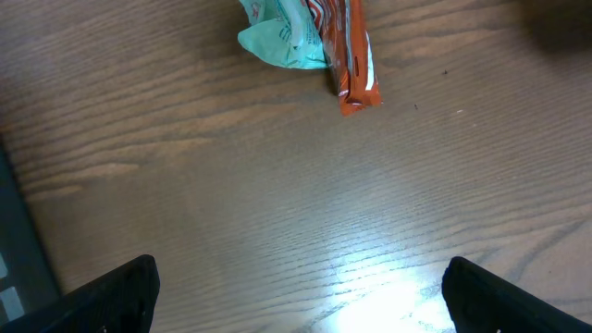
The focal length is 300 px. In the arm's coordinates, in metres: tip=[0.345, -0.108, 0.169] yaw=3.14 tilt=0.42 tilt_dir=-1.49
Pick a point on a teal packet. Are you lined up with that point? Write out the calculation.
Teal packet: at (280, 38)
Going straight down, the gripper lands at: (303, 197)
Offset right in the image ≈ -0.017 m
Offset up in the image ≈ 0.125 m
Image right, in the arm's axes = (cos(yaw), sin(yaw)) = (cos(3.14), sin(3.14)) = (-1.000, 0.002)
Image up, in the arm's axes = (-sin(yaw), cos(yaw)) = (-0.002, -1.000)
Move = offset right × image right + offset up × image up = -0.017 × (-1.000, 0.002) + 0.125 × (-0.002, -1.000) = (0.017, -0.125) m
New position = tip + move = (0.345, -0.108) + (0.017, -0.125) = (0.362, -0.233) m
Length of the move = √(0.017² + (-0.125)²) = 0.126 m
Lined up (within 0.02 m)? 0.126 ≥ 0.02, so no
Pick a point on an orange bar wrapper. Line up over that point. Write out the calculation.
Orange bar wrapper: at (344, 41)
Going straight down, the gripper lands at: (303, 197)
Offset right in the image ≈ 0.031 m
Offset up in the image ≈ 0.126 m
Image right, in the arm's axes = (cos(yaw), sin(yaw)) = (cos(3.14), sin(3.14)) = (-1.000, 0.002)
Image up, in the arm's axes = (-sin(yaw), cos(yaw)) = (-0.002, -1.000)
Move = offset right × image right + offset up × image up = 0.031 × (-1.000, 0.002) + 0.126 × (-0.002, -1.000) = (-0.031, -0.126) m
New position = tip + move = (0.345, -0.108) + (-0.031, -0.126) = (0.314, -0.234) m
Length of the move = √((-0.031)² + (-0.126)²) = 0.130 m
Lined up already (within 0.02 m)? 0.130 ≥ 0.02, so no
